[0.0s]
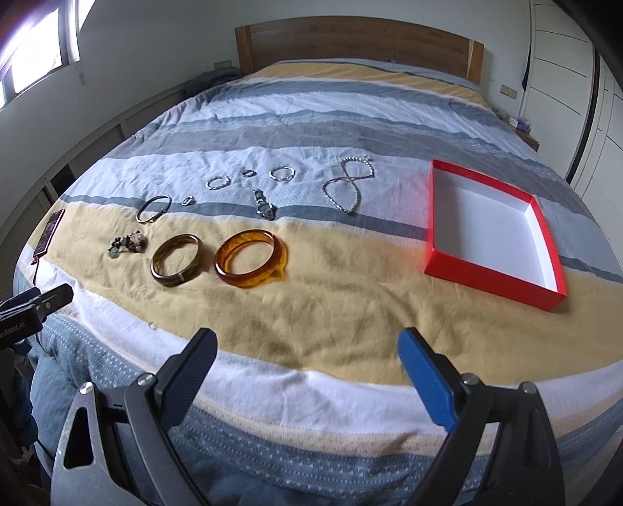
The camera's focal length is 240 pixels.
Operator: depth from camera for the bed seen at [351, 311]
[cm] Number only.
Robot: 21
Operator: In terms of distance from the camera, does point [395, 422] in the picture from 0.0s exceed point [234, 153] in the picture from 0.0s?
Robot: no
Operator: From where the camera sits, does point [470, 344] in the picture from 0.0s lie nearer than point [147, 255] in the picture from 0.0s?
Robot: yes
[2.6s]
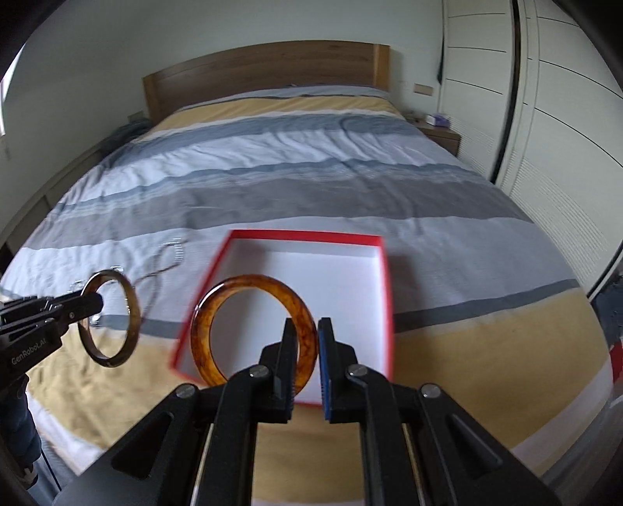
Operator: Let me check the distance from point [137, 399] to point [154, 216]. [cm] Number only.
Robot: 38
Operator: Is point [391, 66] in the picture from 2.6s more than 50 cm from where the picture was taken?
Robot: yes
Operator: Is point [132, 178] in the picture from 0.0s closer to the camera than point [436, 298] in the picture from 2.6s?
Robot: no
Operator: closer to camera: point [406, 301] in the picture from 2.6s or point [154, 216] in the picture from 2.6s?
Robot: point [406, 301] in the picture from 2.6s
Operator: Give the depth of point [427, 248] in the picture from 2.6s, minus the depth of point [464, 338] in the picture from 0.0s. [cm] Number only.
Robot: 15
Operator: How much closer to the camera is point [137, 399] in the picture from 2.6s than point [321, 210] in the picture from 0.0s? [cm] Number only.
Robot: 11
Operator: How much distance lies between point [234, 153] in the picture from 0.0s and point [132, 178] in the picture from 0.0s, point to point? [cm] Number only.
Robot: 25
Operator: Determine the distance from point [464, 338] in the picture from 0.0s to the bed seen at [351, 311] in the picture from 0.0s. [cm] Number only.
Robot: 11
